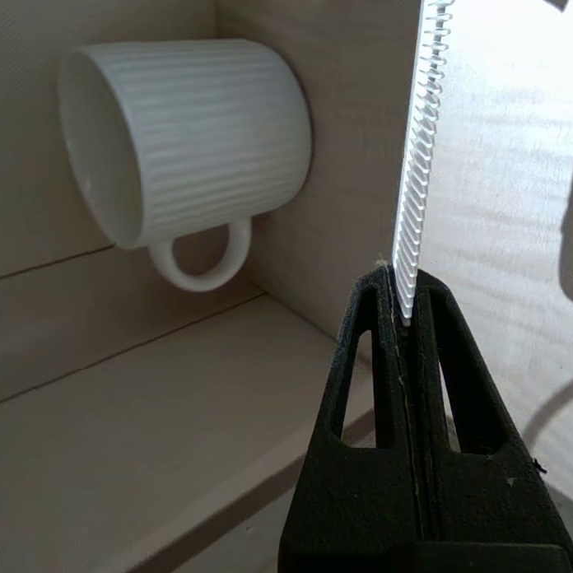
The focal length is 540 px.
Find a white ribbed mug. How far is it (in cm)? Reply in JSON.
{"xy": [181, 109], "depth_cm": 23.1}
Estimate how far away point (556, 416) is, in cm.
22.9
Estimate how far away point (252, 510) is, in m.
0.239
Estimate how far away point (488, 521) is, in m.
0.074
